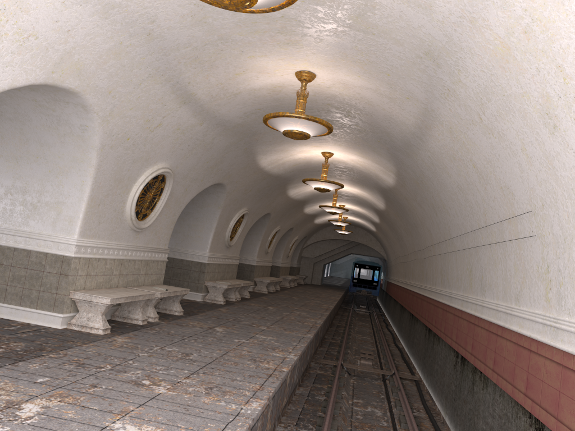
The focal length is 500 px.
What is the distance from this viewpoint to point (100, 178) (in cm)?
692

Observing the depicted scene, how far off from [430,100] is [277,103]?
3106 mm

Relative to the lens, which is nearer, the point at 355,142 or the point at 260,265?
the point at 355,142

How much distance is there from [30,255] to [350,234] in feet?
81.8

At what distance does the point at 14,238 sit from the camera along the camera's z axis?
694 centimetres

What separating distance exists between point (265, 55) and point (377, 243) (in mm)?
24857

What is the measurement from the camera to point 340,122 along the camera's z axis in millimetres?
9111

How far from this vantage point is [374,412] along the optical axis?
29.7 feet

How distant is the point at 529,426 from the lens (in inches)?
193

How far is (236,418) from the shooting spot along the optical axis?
4.15m

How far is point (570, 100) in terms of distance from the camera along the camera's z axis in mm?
3445

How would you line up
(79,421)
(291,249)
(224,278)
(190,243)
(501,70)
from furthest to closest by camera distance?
(291,249) → (224,278) → (190,243) → (501,70) → (79,421)

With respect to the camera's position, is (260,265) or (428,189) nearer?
(428,189)

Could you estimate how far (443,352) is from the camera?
9.91 metres

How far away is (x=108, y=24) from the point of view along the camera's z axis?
4968 mm

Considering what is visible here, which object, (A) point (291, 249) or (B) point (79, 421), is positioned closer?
(B) point (79, 421)

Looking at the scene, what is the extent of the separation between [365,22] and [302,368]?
5549 mm

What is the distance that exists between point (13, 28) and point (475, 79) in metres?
4.15

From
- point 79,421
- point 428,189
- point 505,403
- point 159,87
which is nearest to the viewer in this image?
point 79,421

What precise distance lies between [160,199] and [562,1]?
23.6 feet

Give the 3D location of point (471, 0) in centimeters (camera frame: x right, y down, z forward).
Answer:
(139, -161, 374)

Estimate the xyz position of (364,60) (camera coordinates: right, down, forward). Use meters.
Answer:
(0.94, -1.89, 6.08)

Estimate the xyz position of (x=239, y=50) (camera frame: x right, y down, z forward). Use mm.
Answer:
(-609, -2090, 6315)
